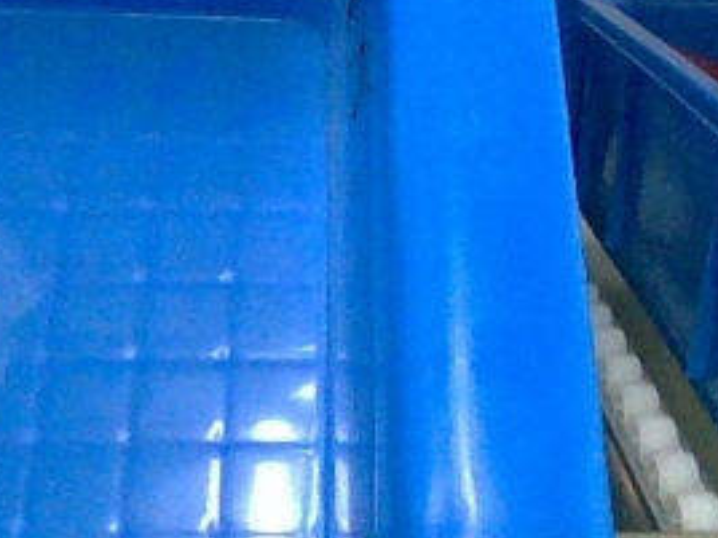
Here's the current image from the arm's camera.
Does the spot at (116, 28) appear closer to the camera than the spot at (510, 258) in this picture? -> nope
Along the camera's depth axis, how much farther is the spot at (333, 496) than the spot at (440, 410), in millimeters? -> 156 millimeters
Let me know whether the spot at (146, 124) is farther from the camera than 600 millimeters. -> nope
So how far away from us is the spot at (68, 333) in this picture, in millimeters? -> 257 millimeters
